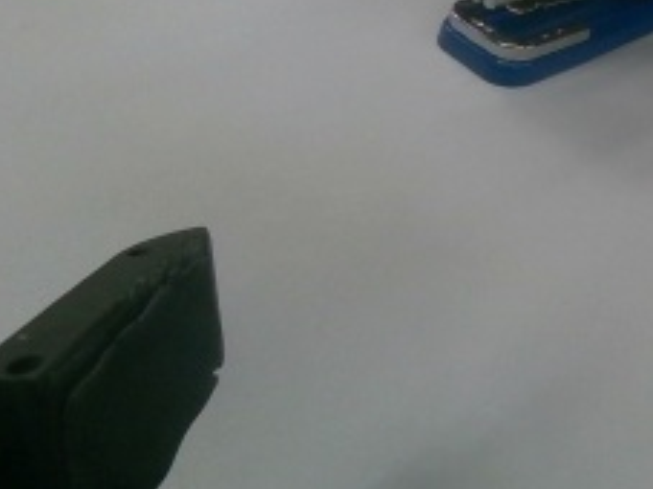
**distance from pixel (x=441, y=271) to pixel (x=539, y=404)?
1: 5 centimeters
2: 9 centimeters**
1

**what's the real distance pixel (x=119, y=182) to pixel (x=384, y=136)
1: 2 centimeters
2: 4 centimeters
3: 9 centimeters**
3

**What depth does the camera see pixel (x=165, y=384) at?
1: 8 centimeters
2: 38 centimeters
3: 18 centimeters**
1

